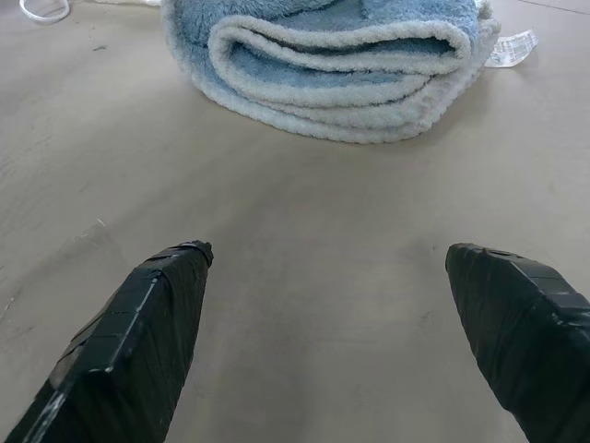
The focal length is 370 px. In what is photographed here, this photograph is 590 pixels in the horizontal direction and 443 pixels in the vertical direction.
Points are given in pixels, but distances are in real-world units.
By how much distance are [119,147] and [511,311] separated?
16.5cm

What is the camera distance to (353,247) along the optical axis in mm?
128

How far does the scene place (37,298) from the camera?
119 millimetres

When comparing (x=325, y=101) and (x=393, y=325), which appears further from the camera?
(x=325, y=101)

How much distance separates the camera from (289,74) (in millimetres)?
158

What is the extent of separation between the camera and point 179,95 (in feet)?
0.629

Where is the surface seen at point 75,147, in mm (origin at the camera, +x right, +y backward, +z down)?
(-101, -170, -36)

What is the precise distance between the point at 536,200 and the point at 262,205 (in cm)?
10.5

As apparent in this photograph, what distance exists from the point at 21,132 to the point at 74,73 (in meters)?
0.055

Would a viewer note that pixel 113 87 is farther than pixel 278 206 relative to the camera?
Yes

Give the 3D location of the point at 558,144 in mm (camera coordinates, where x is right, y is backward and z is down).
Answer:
(116, -157, -34)

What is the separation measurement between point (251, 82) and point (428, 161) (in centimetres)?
8.4

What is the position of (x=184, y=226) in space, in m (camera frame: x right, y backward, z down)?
(-0.040, -0.138, 0.001)

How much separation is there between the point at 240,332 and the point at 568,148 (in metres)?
0.157

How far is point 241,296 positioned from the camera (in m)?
0.118

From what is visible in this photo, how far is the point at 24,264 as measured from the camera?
0.128 metres

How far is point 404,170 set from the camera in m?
0.150

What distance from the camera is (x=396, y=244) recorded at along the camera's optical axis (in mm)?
128

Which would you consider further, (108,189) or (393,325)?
(108,189)

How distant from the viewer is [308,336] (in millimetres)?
109

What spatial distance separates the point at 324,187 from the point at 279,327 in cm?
6.1
